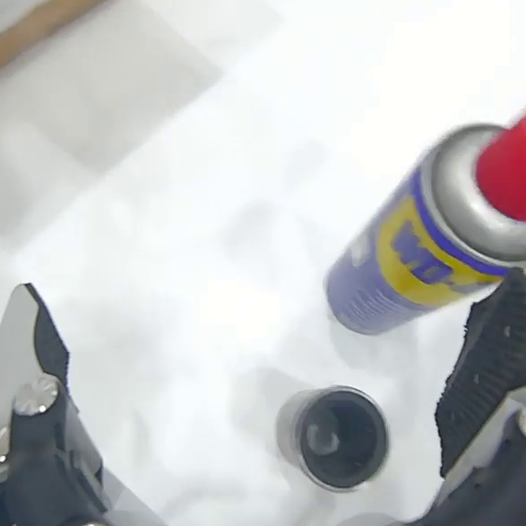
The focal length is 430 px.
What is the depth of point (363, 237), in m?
0.24
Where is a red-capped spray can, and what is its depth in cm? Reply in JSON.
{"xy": [424, 240], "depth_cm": 17.1}
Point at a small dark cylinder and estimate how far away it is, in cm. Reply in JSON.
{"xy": [339, 434], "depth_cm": 24.1}
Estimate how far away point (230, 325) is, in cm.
30.1
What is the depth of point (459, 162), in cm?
16.0
